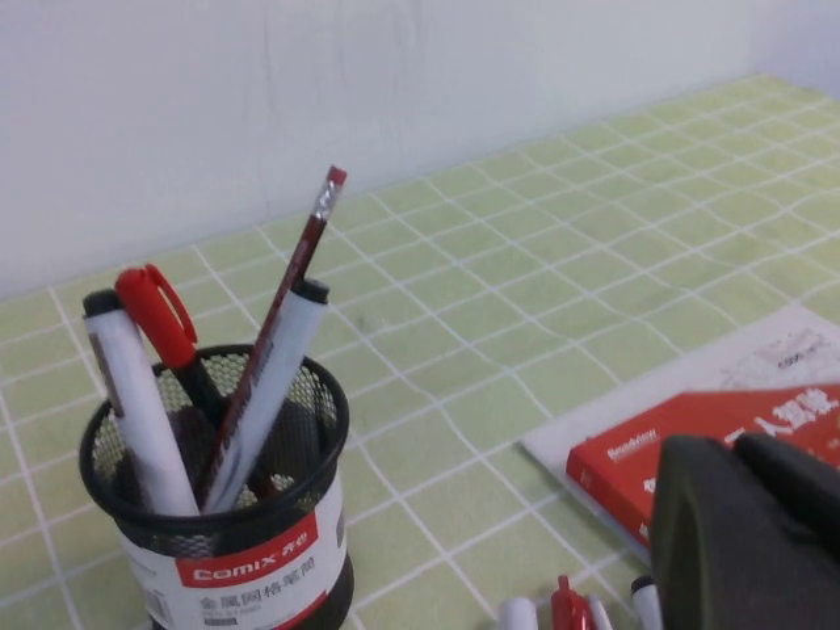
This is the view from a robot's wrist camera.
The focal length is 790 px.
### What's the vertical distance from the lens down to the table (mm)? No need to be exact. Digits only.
288

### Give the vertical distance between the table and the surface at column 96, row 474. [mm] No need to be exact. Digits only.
97

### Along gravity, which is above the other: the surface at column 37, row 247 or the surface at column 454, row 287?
surface at column 37, row 247

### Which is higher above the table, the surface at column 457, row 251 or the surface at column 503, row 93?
surface at column 503, row 93

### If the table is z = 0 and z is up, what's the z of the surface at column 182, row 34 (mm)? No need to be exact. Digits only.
139

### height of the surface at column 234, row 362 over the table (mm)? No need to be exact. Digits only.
92

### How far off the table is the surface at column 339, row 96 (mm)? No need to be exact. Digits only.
75

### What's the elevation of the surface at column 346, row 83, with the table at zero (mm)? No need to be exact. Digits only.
84

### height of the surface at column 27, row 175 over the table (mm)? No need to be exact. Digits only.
73

